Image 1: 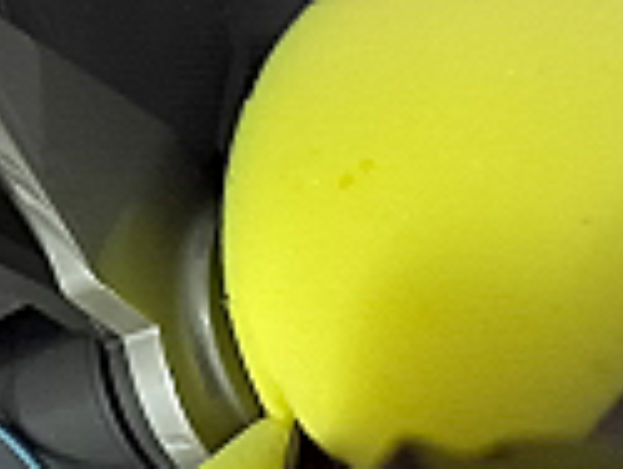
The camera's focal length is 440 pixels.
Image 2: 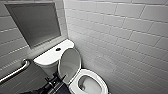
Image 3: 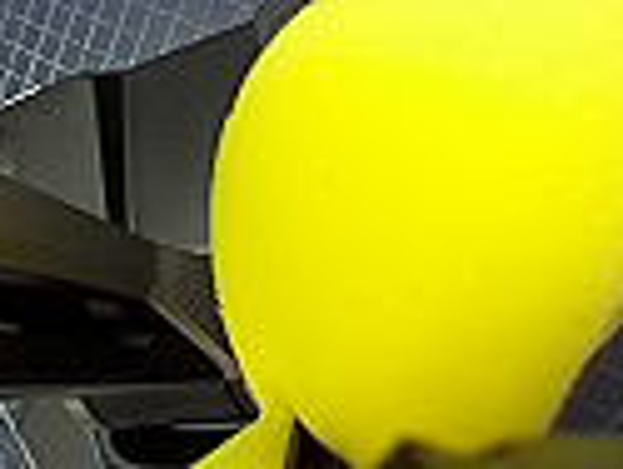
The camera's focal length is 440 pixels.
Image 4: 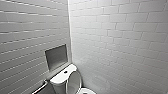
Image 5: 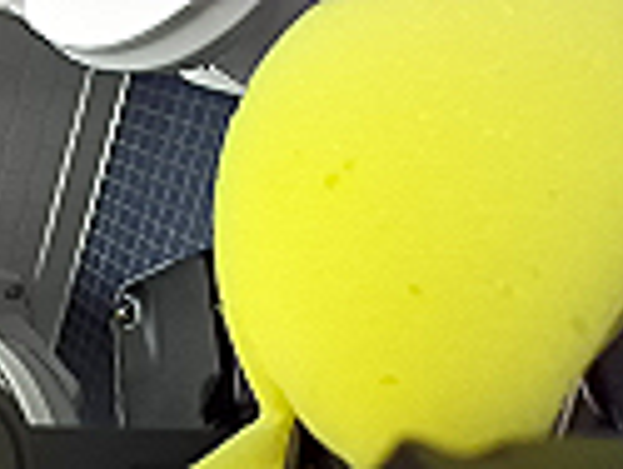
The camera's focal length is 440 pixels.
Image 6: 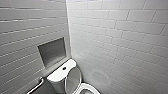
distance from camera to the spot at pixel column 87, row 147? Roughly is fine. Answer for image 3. It's roughly 46 cm from the lens.
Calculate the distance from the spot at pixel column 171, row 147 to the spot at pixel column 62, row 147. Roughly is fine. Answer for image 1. ~4 cm
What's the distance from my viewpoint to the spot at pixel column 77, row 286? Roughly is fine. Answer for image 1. It's 12 cm away.
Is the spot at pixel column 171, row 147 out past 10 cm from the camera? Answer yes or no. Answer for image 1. yes
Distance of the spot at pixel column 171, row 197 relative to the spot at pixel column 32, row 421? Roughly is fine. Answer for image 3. Roughly 28 cm in a straight line.
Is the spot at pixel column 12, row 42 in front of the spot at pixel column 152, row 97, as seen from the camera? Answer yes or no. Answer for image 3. no
